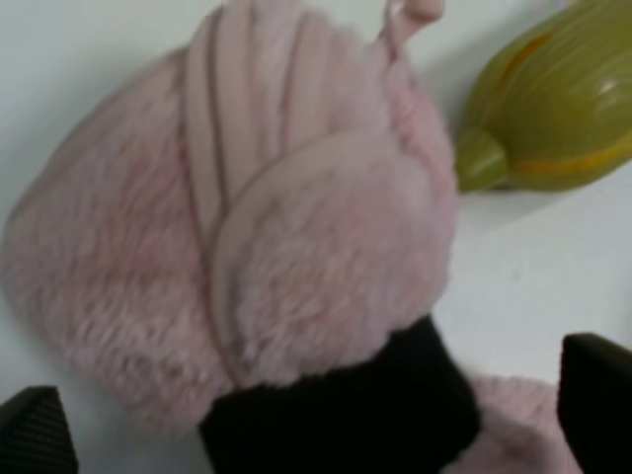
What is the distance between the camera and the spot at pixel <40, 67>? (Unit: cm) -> I'd estimate 16.0 cm.
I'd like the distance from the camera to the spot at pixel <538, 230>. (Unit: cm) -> The depth is 18.7 cm.
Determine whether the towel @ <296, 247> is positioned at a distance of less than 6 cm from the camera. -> No.
